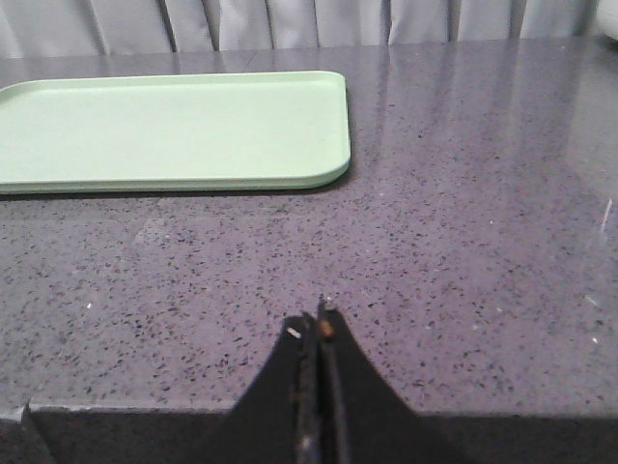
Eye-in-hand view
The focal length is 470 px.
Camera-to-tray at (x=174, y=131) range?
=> 41.9 centimeters
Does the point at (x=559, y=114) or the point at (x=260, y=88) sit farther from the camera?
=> the point at (x=260, y=88)
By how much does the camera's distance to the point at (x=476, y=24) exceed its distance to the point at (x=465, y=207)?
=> 39.5 centimeters
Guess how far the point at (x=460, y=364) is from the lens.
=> 18.8 centimeters
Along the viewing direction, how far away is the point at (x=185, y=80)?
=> 54.0 centimeters
